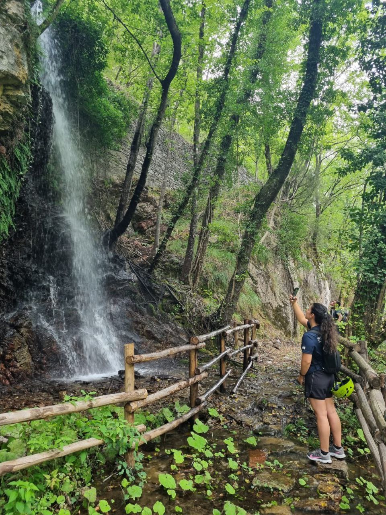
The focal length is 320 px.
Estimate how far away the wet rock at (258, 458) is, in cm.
375.0
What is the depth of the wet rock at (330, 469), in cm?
350.2
